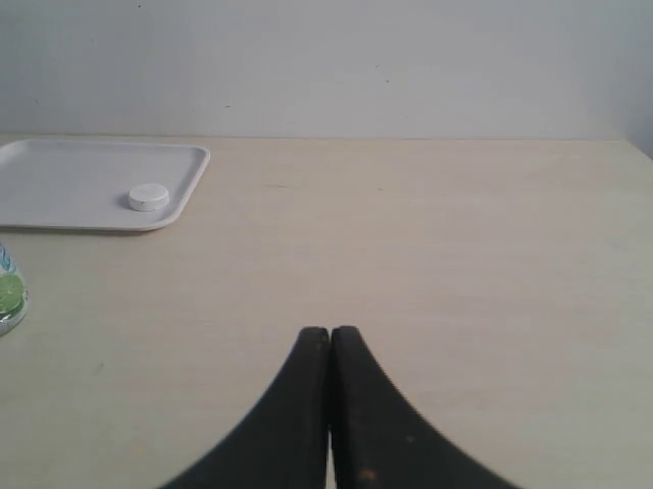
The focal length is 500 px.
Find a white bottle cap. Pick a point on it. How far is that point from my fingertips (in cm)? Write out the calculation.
Where the fingertips would meet: at (331, 366), depth ≈ 12.0 cm
White bottle cap: at (148, 196), depth ≈ 52.4 cm
Forward = object depth − fingertip depth = 52.4 − 12.0 = 40.4 cm
Right of the fingertips ≈ -18.4 cm
Down from the fingertips ≈ -6.4 cm
Straight-line distance = √(forward² + right² + down²) = √(40.4² + (-18.4)² + (-6.4)²) = 44.9 cm
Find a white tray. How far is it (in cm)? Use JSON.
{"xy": [61, 183], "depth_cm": 56.6}
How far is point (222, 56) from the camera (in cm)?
63.7
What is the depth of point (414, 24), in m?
0.61
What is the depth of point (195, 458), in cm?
29.5
